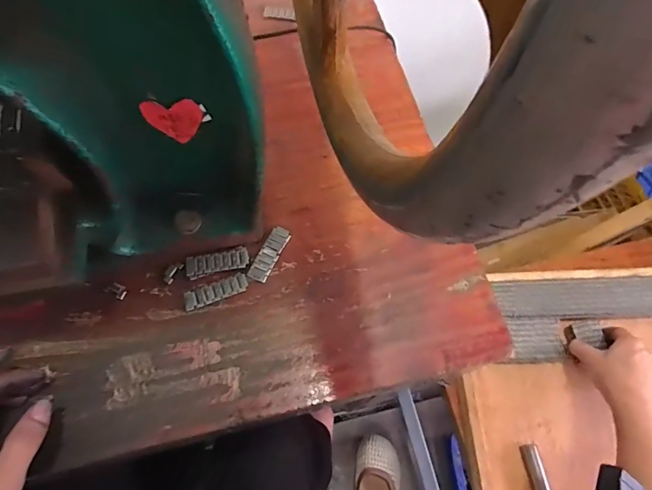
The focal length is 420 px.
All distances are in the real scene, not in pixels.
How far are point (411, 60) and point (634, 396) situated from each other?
2.223ft

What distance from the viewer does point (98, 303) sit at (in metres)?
0.358

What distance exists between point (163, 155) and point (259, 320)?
0.154 meters

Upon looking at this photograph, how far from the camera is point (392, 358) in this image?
34.6cm

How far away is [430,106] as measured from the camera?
88.7cm

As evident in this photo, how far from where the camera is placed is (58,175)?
284 millimetres

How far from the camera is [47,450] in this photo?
31.2 centimetres

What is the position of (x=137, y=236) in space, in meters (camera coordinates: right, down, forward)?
(-0.159, -0.007, 0.355)

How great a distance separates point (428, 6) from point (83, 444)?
2.753 feet

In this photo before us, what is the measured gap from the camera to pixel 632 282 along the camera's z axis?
1.869 feet

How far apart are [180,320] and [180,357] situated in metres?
0.031

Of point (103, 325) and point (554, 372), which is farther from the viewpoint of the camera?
point (554, 372)

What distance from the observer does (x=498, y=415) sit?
521 millimetres

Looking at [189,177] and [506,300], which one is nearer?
[189,177]

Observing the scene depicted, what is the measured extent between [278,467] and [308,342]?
0.694 feet

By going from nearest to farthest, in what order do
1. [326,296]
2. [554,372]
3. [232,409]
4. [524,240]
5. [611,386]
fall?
[232,409] → [326,296] → [611,386] → [554,372] → [524,240]

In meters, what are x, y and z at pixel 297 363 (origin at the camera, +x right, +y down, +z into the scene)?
(-0.023, 0.096, 0.340)

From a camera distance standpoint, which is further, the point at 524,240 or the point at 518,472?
the point at 524,240

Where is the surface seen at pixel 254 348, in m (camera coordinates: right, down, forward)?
(-0.059, 0.085, 0.345)

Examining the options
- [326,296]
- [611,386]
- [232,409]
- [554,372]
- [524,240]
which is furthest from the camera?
[524,240]

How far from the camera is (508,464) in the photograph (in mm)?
499

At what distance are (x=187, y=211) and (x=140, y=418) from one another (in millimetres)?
170

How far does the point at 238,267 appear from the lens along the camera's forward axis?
0.369 metres
